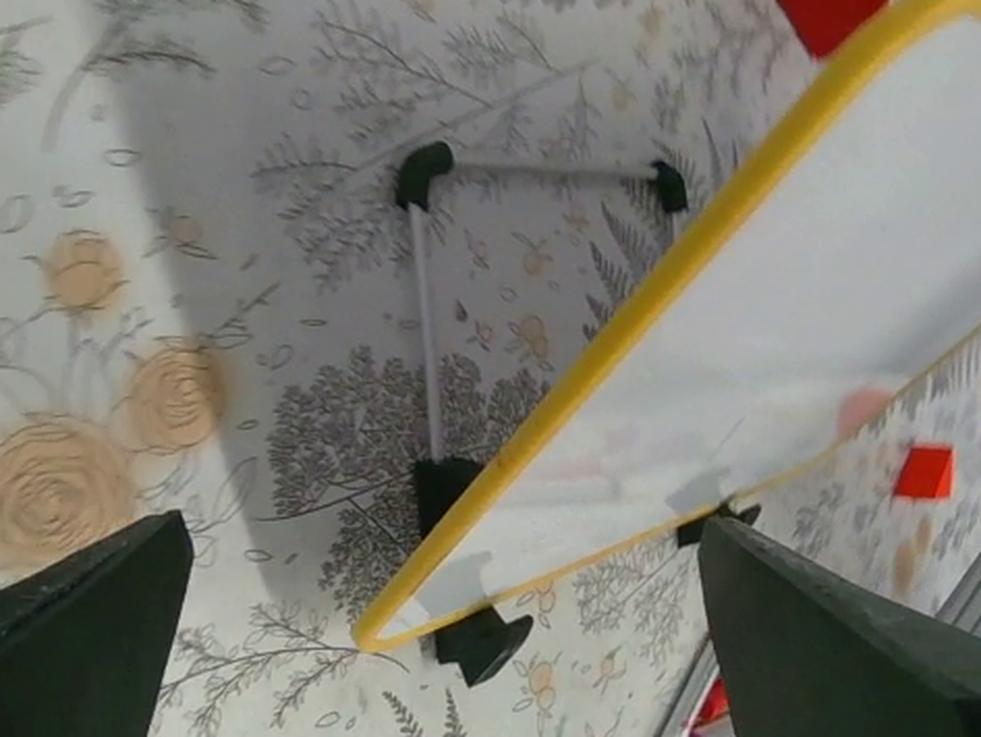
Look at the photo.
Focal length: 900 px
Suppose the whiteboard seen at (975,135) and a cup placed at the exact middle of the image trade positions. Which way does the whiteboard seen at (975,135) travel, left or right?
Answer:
left
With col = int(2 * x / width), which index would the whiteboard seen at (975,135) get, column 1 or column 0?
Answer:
column 1
